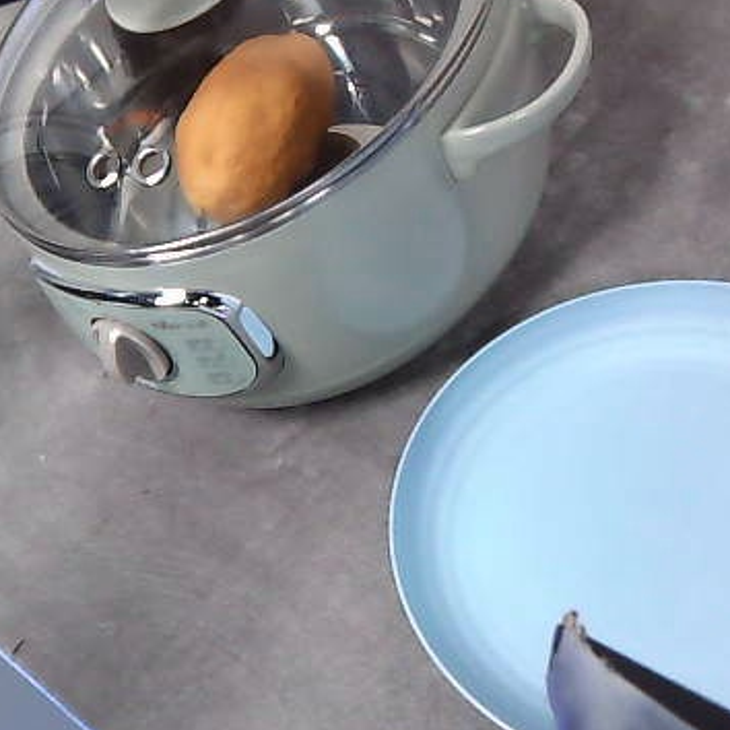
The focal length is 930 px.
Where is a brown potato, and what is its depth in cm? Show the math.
Pixel: (250, 130)
Endpoints: (203, 211), (310, 39)
Apparent size = √((310 − 203)² + (211 − 39)²) = 203 px
Actual size ≈ 9.0 cm
Distance from the camera = focal length × actual size ÷ apparent size = 930 × 9.0 ÷ 203 = 41.2 cm
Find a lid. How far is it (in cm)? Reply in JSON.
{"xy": [81, 95], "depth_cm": 46.2}
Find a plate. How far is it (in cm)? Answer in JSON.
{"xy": [650, 460], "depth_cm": 37.5}
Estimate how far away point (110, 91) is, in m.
0.47
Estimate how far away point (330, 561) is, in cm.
42.0
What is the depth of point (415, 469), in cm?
40.2
